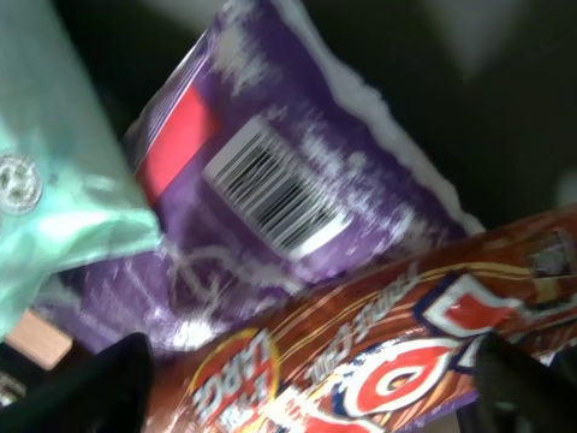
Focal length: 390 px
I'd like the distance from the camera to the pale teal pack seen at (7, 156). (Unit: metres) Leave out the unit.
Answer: 0.102
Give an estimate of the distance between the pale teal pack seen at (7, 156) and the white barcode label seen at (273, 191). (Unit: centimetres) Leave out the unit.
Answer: 6.8
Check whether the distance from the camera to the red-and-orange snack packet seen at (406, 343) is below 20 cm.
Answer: Yes.
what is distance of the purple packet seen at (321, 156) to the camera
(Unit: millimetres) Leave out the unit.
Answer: 95
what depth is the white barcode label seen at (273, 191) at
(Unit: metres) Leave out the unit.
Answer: 0.099
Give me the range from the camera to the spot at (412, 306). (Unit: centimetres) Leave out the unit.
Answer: 9.3
